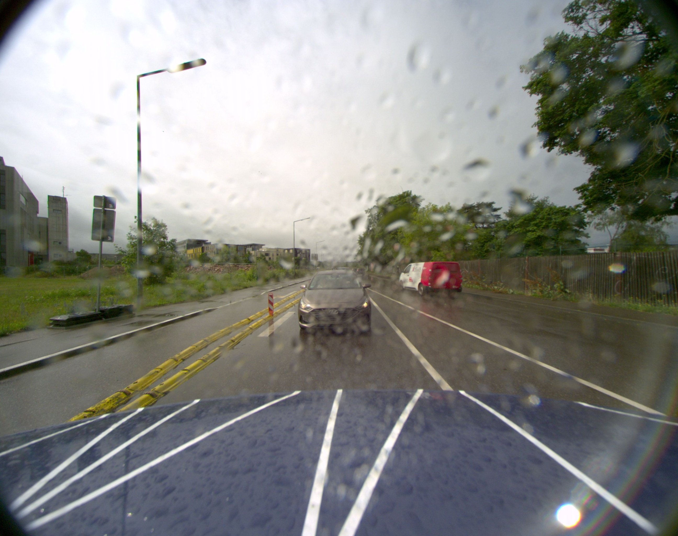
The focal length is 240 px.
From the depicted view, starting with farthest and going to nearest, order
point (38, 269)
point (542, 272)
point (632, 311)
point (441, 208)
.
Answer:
point (38, 269) → point (441, 208) → point (542, 272) → point (632, 311)

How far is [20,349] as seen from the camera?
486cm

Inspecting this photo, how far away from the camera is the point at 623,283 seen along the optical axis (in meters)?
8.82

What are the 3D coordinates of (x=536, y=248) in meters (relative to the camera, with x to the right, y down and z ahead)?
(45.50, -5.15, 55.16)

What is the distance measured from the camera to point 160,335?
624cm

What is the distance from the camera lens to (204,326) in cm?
708

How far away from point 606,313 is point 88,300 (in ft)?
70.3

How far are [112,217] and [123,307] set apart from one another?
3.35 m

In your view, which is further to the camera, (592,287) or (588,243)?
(588,243)

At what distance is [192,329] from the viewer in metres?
6.74

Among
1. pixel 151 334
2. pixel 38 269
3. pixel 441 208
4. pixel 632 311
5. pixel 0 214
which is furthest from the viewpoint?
pixel 0 214

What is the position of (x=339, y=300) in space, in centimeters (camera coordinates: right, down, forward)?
(-2, 73, 577)

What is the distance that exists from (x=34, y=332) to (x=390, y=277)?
34501 mm

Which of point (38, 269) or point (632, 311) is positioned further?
point (38, 269)

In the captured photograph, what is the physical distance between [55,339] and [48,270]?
187 ft

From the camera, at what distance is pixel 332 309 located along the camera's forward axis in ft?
17.7

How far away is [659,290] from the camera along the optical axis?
7861 mm

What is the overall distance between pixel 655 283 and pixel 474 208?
69677mm

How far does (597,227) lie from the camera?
57597 millimetres

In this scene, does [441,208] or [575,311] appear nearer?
[575,311]

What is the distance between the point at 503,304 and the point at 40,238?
120000mm

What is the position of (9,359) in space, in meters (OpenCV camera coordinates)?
(-6.04, 1.61, 4.34)

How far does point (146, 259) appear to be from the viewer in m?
18.5
